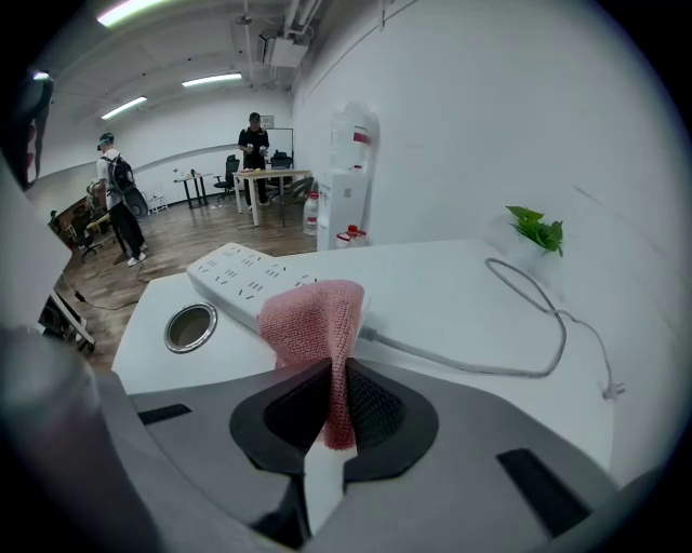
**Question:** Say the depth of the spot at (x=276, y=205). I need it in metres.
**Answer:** ~2.987 m

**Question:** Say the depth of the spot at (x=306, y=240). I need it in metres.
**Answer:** ~1.976 m

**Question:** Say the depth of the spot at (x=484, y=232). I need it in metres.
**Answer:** ~0.496 m

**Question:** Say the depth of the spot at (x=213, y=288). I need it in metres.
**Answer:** ~0.152 m

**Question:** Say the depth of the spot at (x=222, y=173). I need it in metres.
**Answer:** ~3.291 m

